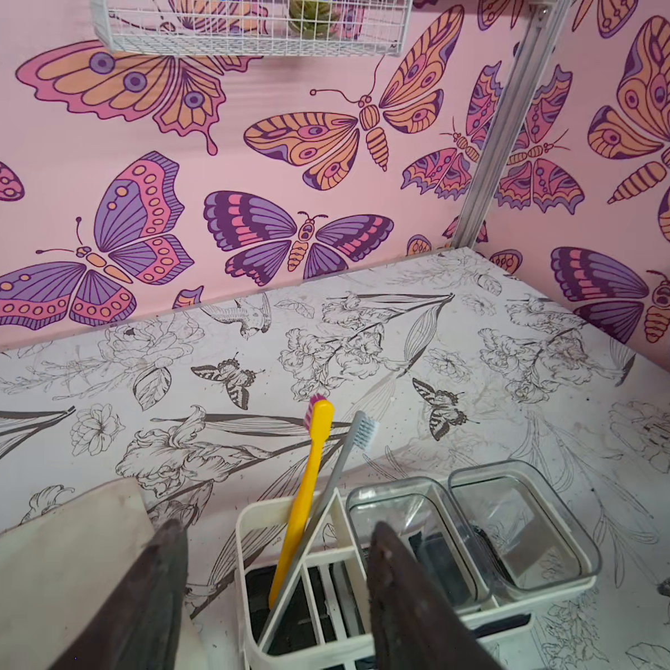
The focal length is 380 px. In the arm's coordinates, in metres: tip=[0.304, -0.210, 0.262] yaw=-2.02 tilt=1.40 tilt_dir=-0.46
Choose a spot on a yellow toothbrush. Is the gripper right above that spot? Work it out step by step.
Yellow toothbrush: pixel (302, 493)
Where the gripper would land: below the picture
Gap right in the picture ≈ 0.023 m
Gap up in the picture ≈ 0.086 m
Picture right, in the arm's axes = (cos(yaw), sin(yaw)) = (cos(-2.02), sin(-2.02)) = (-0.434, -0.901)
Picture up, in the arm's axes = (-sin(yaw), cos(yaw)) = (0.901, -0.434)
Move = gap right × picture right + gap up × picture up = 0.023 × (-0.434, -0.901) + 0.086 × (0.901, -0.434) = (0.068, -0.058) m
New position = tip + move = (0.304, -0.210) + (0.068, -0.058) = (0.372, -0.268) m
Distance to move = √(0.068² + (-0.058)²) = 0.089 m
Lined up (within 0.02 m)? 0.089 ≥ 0.02, so no
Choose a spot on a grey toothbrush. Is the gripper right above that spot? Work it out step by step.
Grey toothbrush: pixel (341, 464)
Where the gripper would land: below the picture
Gap right in the picture ≈ 0.048 m
Gap up in the picture ≈ 0.101 m
Picture right, in the arm's axes = (cos(yaw), sin(yaw)) = (cos(-2.02), sin(-2.02)) = (-0.434, -0.901)
Picture up, in the arm's axes = (-sin(yaw), cos(yaw)) = (0.901, -0.434)
Move = gap right × picture right + gap up × picture up = 0.048 × (-0.434, -0.901) + 0.101 × (0.901, -0.434) = (0.070, -0.087) m
New position = tip + move = (0.304, -0.210) + (0.070, -0.087) = (0.374, -0.297) m
Distance to move = √(0.070² + (-0.087)²) = 0.112 m
Lined up (within 0.02 m)? 0.112 ≥ 0.02, so no
